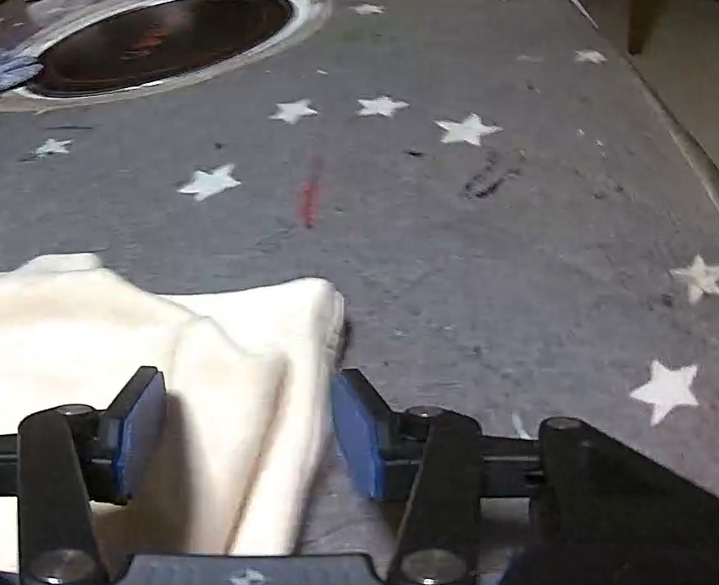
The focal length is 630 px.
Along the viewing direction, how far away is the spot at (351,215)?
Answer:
Somewhere near 0.253 metres.
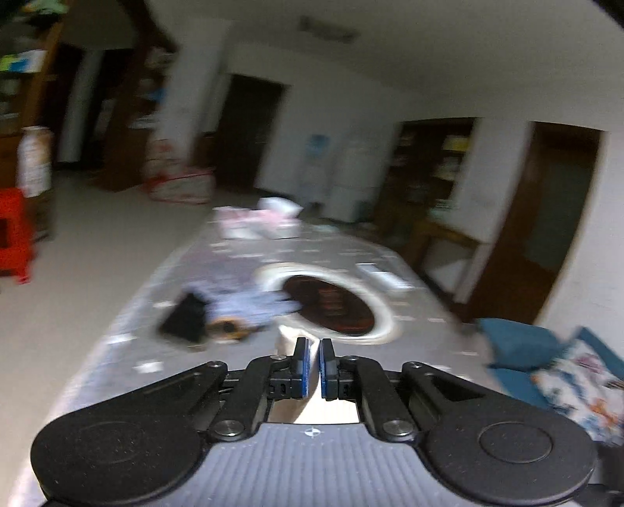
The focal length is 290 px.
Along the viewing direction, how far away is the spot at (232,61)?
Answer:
Somewhere near 3.729 metres.
